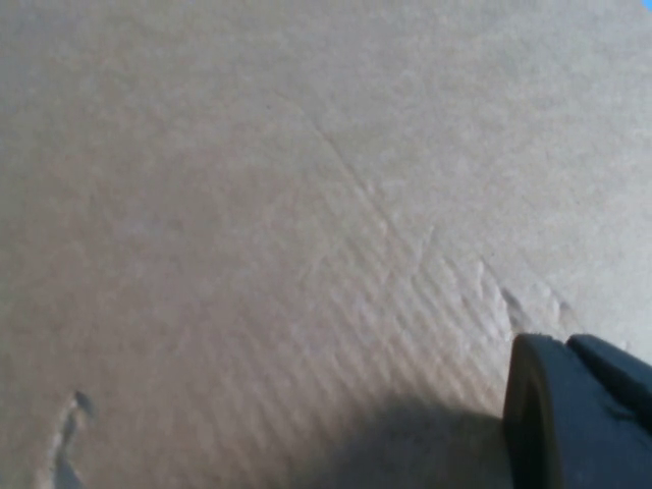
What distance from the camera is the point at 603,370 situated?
0.101 m

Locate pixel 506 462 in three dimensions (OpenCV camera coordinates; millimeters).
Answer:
(35, 39, 116)

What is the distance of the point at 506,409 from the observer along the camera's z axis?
11.9 cm

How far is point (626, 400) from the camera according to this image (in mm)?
92

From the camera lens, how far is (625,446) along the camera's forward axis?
8.0 cm

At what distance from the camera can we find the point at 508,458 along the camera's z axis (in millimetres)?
116

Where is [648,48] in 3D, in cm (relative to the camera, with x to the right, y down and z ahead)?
(10.3, -6.4, 19.5)

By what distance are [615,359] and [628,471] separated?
0.032 metres

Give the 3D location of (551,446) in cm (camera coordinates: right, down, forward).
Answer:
(3.1, 2.6, 8.2)

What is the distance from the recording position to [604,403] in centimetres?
9.1

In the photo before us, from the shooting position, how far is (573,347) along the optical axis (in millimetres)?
111

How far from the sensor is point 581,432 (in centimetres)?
8.4

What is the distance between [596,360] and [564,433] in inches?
1.03

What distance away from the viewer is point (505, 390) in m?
0.124
